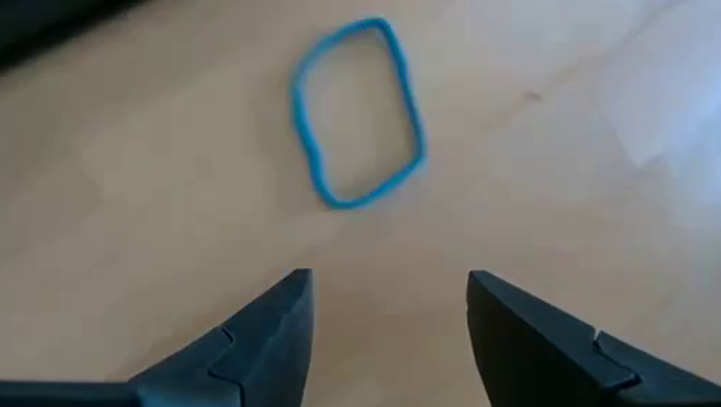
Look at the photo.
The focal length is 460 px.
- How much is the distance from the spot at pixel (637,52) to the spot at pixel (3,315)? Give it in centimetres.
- about 24.2 cm
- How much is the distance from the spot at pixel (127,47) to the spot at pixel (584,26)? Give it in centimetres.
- about 16.8 cm
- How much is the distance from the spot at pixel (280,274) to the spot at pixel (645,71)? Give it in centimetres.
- about 16.3 cm
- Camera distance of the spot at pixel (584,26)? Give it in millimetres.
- about 183 mm
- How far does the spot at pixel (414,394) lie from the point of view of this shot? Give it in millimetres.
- about 153 mm
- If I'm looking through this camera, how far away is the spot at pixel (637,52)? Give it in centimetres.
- about 18.7 cm
